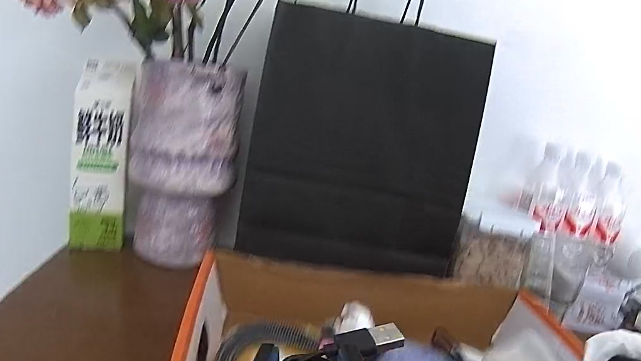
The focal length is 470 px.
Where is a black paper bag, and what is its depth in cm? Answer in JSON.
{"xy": [367, 119], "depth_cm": 50.5}
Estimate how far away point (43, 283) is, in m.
0.45
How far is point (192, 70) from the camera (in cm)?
46.4
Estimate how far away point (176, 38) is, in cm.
45.5
